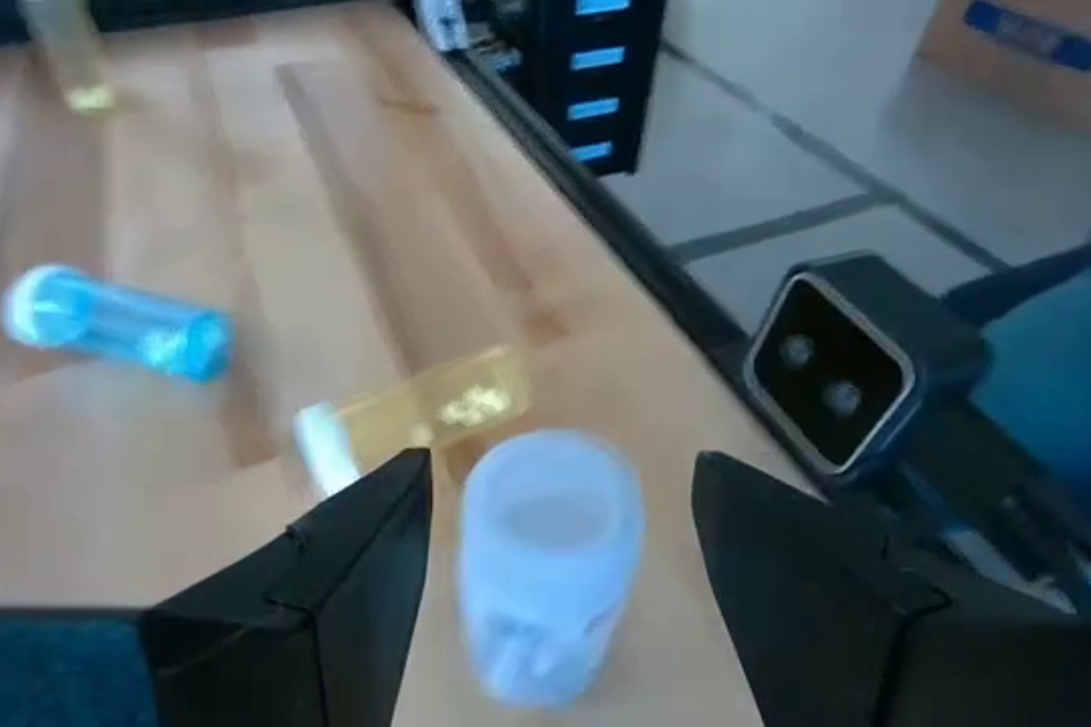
**Question:** If the gripper is at the image centre, which way, left or right, must it move in the image to get away from the pale blue bottle at [81, 314]?
**Answer:** Right

**Question:** Would the yellowish bottle at [63, 33] need a longer hook than the pale blue bottle at [81, 314] to pull it in to the camera?
**Answer:** Yes

